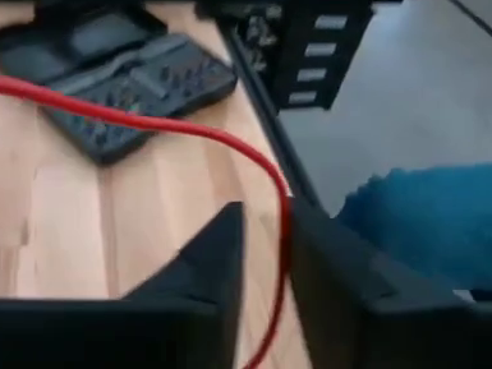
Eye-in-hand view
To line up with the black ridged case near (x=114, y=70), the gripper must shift left.
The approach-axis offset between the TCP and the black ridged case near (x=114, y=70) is 25.8 centimeters.
